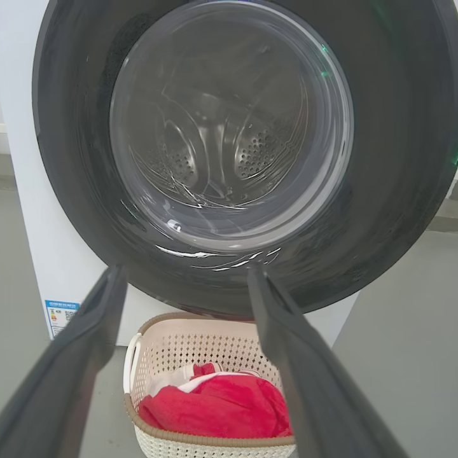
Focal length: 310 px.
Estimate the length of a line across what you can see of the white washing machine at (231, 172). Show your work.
Physical size ≈ 60.4 cm
Endpoints: (14, 172), (454, 172)
Size in pixels = 454 − 14 = 440 px
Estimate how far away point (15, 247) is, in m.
0.999
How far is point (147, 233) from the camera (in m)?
0.502
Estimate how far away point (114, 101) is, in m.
0.440
